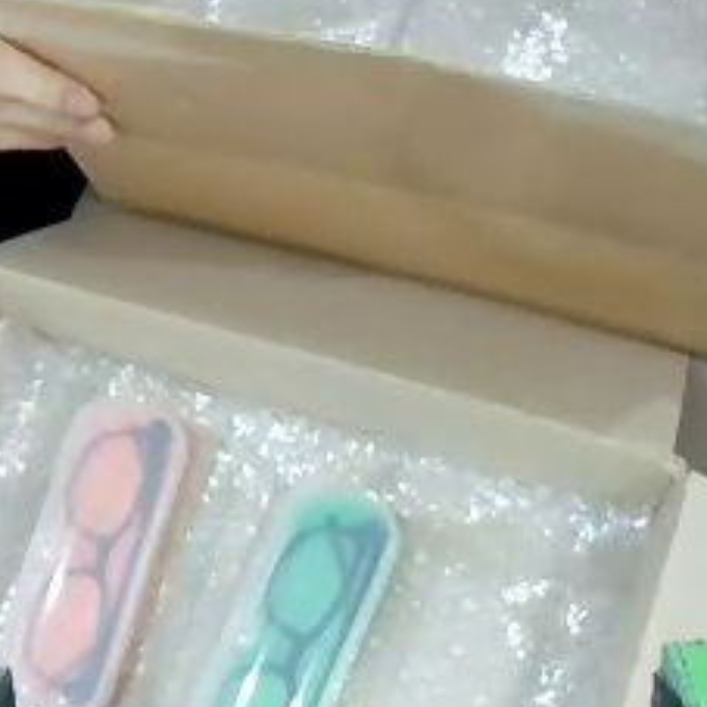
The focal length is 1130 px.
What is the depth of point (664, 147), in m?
0.378
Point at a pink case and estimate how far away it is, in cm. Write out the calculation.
Position in the image: (123, 459)
Edges: (44, 706), (143, 407)
Size in the image = √((143 − 44)² + (706 − 407)²) = 315 px
Actual size ≈ 15.4 cm
Depth = focal length × actual size ÷ size in the image = 1130 × 15.4 ÷ 315 = 55.2 cm
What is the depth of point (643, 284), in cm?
47.2
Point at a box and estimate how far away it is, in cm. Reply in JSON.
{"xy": [621, 219], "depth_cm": 43.1}
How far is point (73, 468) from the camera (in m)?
0.549
